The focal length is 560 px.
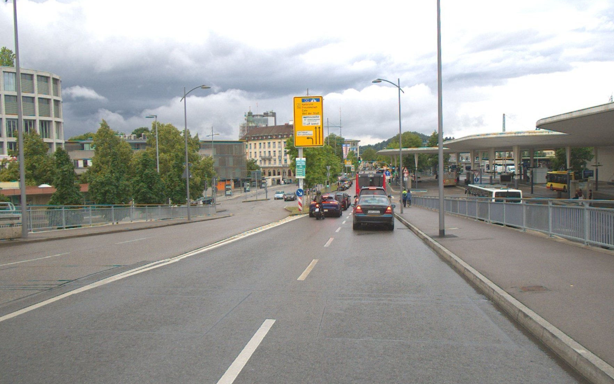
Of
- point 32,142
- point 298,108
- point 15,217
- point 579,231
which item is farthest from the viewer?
point 32,142

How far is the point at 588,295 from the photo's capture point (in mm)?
7156

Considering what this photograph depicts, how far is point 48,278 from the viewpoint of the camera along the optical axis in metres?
9.80

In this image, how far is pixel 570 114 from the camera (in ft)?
88.8

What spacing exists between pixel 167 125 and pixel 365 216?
55.8 m

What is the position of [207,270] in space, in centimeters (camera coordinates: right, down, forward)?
(-186, 141, 1053)

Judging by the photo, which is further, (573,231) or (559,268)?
(573,231)

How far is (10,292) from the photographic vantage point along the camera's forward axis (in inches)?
325

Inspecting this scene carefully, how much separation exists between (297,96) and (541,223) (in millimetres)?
29360

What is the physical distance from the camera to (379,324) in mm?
6390

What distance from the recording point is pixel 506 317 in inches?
274

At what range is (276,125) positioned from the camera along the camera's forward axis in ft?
141

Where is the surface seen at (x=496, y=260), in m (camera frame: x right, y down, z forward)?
(3.78, 1.30, 11.06)

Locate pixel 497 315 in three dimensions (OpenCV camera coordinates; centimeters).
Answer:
(240, 147, 700)

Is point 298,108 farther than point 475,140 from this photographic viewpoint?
No

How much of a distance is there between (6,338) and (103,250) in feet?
32.2

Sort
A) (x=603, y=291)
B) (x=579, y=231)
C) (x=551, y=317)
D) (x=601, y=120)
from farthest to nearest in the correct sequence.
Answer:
1. (x=601, y=120)
2. (x=579, y=231)
3. (x=603, y=291)
4. (x=551, y=317)

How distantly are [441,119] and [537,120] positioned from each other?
61.1ft

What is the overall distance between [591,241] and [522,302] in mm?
6375

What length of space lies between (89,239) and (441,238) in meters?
12.3

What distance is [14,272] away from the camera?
10.5 m

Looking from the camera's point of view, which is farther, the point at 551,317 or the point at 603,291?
the point at 603,291

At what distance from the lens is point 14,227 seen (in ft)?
70.6
